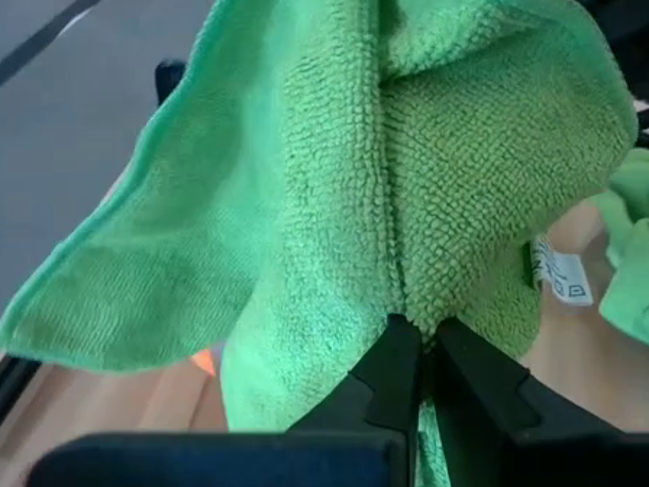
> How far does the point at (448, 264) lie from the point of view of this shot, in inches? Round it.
4 inches
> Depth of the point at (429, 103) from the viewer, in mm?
105 millimeters
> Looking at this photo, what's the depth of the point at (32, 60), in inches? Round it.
73 inches
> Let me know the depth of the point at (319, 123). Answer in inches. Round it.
4 inches
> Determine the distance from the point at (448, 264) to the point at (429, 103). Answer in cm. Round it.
4 centimeters
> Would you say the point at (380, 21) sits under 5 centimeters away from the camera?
nope
